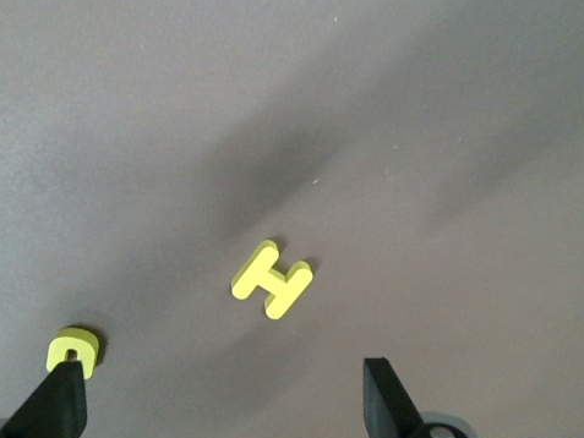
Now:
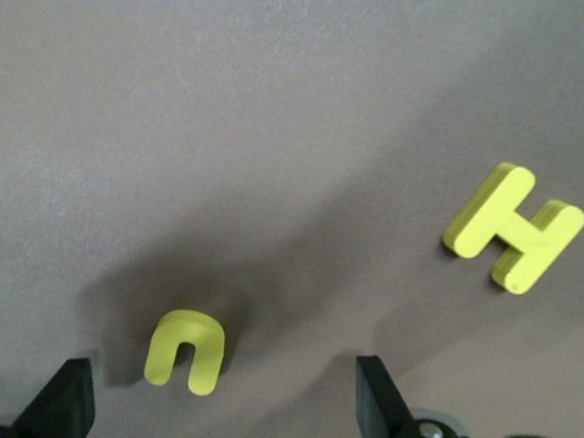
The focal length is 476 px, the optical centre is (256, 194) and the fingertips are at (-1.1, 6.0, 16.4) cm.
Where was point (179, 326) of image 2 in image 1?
[68, 340]
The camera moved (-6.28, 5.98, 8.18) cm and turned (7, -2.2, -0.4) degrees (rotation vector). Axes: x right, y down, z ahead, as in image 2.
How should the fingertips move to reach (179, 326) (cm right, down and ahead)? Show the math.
Same point in image 1: (68, 340)
Lens distortion: small
Corrected for the turn = (68, 340) rotated by (-7, 2.2, 0.4) degrees = (79, 402)
Disparity in x = 79 - 179 = -100 px
Pixels from centre = 79 - 256 = -177 px
Depth = (focal length * move right - pixels from centre * move ahead) / disparity = (476 * (-6.28) - (-177) * 8.18) / (-100) = (-2989.28 - (-1447.86)) / (-100) = -1541.42 / (-100) = 15.4 cm
Right of the camera = (x - centre x) * depth / focal length = (179 - 256) * 15.4 / 476 = -2.5 cm
Down from the camera = (y - centre y) * depth / focal length = (326 - 194) * 15.4 / 476 = 4.3 cm
Offset = (right, down, depth) - fingertips = (-2.5, 4.3, 15.4) - (-1.1, 6.0, 16.4) = (-1.4, -1.7, -1.0) cm
Between the fingers? maybe
